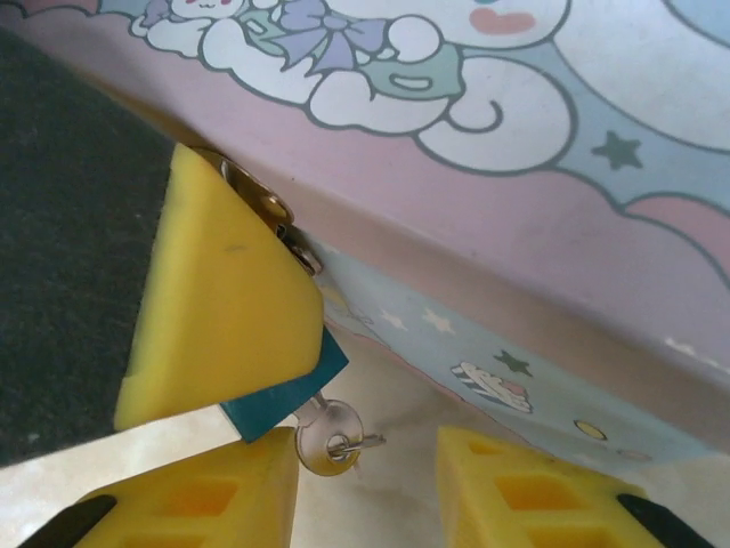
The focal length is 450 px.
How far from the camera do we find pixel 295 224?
7.1 centimetres

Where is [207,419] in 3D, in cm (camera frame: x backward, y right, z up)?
(-14.1, -5.0, -4.4)

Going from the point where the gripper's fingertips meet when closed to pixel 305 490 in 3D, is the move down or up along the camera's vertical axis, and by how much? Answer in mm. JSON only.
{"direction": "down", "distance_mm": 28}

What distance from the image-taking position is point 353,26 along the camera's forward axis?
2.69 inches

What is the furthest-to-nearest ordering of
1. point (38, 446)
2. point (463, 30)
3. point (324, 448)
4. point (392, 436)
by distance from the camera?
point (392, 436)
point (324, 448)
point (463, 30)
point (38, 446)

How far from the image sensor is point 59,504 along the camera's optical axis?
0.14m

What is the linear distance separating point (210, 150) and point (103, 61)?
0.03 meters

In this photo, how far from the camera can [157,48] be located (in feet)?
0.23

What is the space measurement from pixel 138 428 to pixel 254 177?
0.11 m

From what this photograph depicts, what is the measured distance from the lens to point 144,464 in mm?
138

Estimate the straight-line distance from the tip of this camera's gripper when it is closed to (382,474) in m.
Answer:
0.05

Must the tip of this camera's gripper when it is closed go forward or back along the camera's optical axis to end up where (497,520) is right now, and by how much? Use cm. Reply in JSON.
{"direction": "back", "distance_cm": 3.5}

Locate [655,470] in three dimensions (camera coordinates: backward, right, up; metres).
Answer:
(-0.132, 0.086, -0.057)

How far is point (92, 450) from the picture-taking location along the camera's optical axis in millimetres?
140

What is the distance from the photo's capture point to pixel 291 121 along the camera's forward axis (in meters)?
0.06

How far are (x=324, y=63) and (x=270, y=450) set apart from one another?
6.4 centimetres

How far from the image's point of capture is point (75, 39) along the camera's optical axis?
0.07m

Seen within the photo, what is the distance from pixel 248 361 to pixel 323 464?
3.5cm

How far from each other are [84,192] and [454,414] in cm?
11.8

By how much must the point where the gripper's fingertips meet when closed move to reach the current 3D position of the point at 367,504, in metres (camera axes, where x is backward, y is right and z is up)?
(-0.038, 0.000, -0.031)

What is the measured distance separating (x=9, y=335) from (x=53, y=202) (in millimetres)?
15

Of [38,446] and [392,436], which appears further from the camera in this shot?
[392,436]

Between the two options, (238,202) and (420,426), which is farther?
(420,426)

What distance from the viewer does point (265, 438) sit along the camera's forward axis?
0.08 metres

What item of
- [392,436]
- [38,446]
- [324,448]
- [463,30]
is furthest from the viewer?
[392,436]

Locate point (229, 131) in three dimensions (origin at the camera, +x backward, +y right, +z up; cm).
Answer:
(-6.3, -1.9, 2.1)

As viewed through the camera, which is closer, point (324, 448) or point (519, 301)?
point (519, 301)
